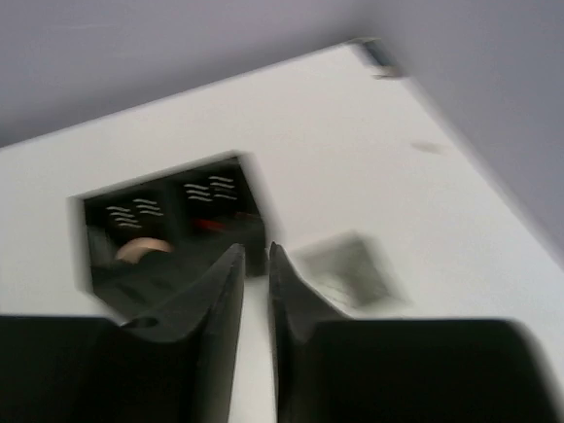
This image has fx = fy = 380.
What distance separates point (327,109) from the camera?
631 millimeters.
Distance of point (420,227) from the lens?
525 millimeters.
Looking at this photo, is point (63,63) farther from the camera than point (391,24)? Answer yes or no.
No.
Depth comparison between point (338,95) and point (248,370): which is farther?
Point (338,95).
What distance separates point (26,167) from the camera?
571 millimeters.
